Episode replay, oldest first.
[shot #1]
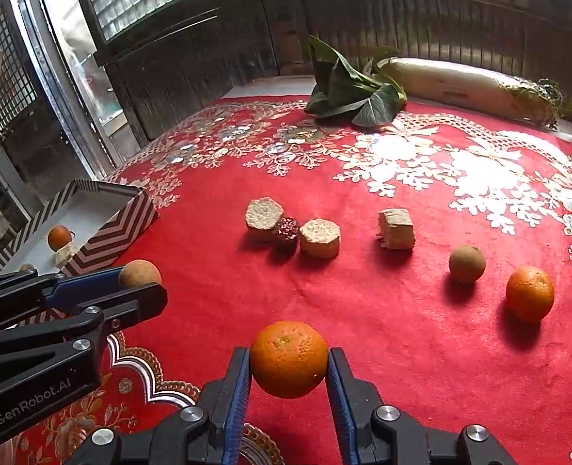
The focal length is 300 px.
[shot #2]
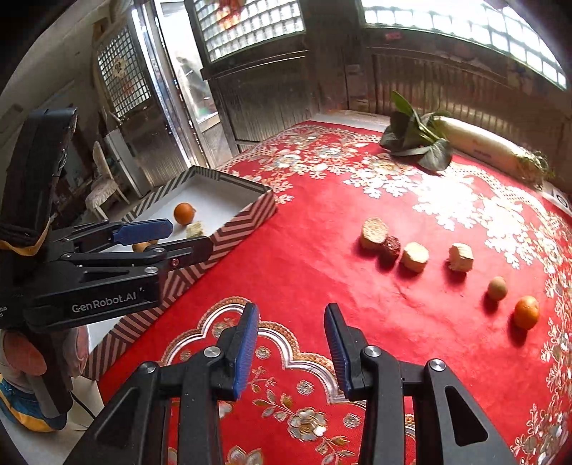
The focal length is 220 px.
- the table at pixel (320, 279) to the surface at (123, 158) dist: 285.0 cm.
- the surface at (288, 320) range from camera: 18.6 cm.
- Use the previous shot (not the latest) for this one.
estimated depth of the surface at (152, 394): 14.9 cm.
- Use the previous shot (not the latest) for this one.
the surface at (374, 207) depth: 23.6 cm.
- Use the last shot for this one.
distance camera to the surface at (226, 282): 22.6 cm.
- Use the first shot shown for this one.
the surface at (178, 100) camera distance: 94.8 cm.
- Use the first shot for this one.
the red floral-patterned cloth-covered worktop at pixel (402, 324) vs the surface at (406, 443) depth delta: 9.9 cm.
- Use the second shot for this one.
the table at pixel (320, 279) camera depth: 20.7 cm.
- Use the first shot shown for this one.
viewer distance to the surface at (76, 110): 149.9 cm.
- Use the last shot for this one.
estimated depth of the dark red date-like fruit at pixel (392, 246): 19.6 cm.
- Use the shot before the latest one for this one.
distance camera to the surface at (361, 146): 31.1 cm.
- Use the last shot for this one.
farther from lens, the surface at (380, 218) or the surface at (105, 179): The surface at (105, 179).
